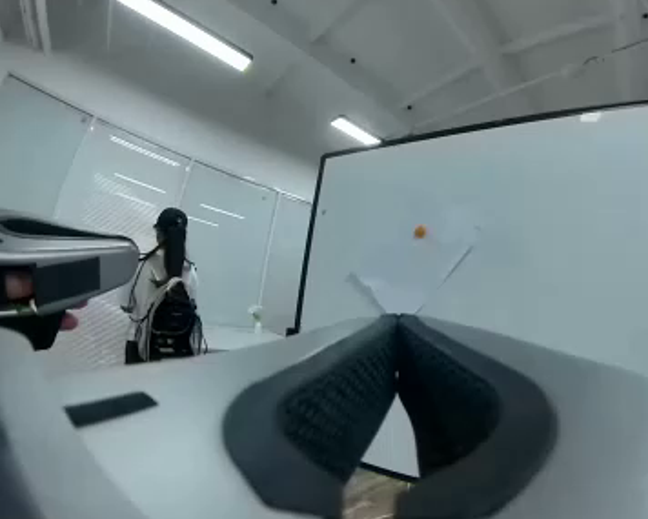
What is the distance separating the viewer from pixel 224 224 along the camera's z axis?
3.300m

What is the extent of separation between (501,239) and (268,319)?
3489 millimetres

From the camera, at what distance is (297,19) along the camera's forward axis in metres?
2.305

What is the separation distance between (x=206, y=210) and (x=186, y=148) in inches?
29.13

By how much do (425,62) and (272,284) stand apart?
3.464 m

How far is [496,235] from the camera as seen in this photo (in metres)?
0.547

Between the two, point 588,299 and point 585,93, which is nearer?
point 588,299

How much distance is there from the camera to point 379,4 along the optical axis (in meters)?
1.937

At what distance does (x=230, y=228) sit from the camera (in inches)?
131.66

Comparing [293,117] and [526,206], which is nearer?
[526,206]

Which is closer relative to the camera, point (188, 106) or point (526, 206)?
point (526, 206)

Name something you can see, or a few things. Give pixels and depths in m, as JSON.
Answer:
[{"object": "whiteboard", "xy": [577, 244], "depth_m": 0.426}, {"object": "orange magnet", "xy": [417, 232], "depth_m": 0.680}, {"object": "paper", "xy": [421, 275], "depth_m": 0.654}]

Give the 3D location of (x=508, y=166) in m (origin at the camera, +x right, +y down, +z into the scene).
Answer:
(0.447, -0.209, 0.542)

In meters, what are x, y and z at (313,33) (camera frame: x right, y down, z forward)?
(-0.252, -2.468, 2.449)

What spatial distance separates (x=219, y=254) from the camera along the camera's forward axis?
10.826 feet

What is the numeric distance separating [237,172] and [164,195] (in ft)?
2.953

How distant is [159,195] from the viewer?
9.415ft

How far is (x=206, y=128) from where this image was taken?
305.1 centimetres
